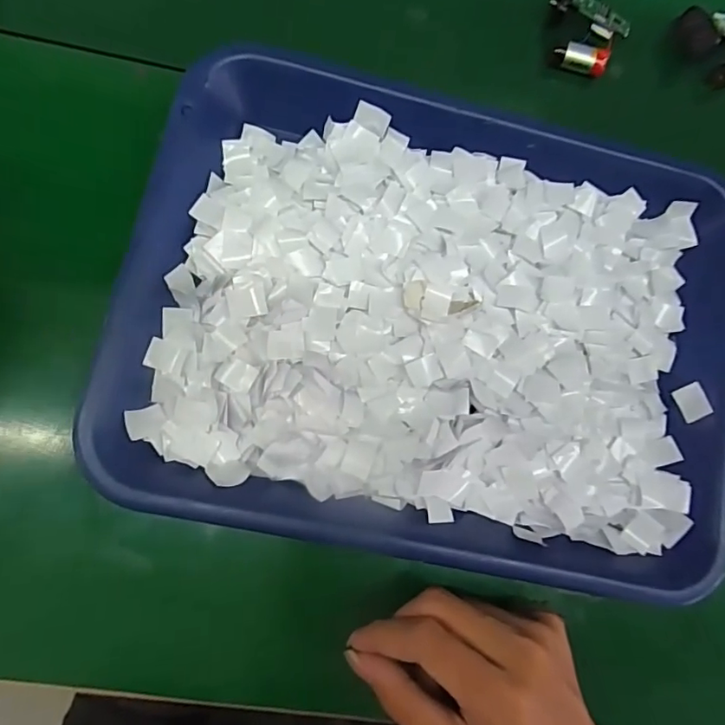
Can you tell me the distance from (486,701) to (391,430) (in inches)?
5.10

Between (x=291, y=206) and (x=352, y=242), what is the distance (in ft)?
0.13

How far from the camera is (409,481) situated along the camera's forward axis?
27.5 cm

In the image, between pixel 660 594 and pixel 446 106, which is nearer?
pixel 660 594

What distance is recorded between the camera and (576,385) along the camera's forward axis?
0.962 ft

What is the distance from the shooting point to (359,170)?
30.2 centimetres

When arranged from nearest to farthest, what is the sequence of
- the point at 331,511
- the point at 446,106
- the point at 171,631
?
the point at 331,511 → the point at 446,106 → the point at 171,631

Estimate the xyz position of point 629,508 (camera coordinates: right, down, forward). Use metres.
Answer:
(0.150, 0.082, 0.290)

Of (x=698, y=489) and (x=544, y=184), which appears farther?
(x=544, y=184)

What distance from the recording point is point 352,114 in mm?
301

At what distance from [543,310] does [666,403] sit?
9.3 cm

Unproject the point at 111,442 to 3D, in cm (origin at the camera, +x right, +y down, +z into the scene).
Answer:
(-11.9, 3.8, 25.3)

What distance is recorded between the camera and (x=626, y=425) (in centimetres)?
29.5

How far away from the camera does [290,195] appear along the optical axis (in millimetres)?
297

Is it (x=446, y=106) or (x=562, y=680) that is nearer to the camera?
(x=562, y=680)

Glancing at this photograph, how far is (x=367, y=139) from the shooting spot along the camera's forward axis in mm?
307

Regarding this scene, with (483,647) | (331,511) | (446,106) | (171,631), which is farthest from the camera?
(171,631)

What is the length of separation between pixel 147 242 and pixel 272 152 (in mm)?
94

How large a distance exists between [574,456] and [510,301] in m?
0.09

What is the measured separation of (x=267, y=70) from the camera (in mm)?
291

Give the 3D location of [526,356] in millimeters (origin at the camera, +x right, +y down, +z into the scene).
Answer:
(94, -4, 297)

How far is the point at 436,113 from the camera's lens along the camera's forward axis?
29.4 centimetres

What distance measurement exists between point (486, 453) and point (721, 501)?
0.417ft
